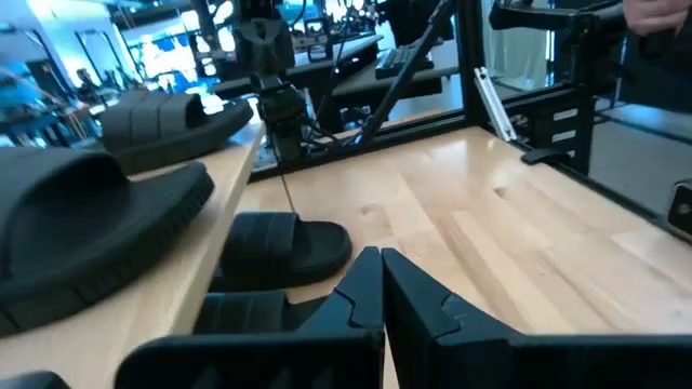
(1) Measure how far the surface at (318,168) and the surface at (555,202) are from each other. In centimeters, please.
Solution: 40.7 centimeters.
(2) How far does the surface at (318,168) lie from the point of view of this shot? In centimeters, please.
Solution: 67.1 centimeters.
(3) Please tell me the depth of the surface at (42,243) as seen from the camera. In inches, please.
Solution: 6.0 inches.
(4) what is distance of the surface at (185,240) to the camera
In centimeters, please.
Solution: 19.2 centimeters.
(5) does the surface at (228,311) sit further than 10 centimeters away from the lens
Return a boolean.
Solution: True
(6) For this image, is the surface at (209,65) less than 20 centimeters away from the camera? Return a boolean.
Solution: False
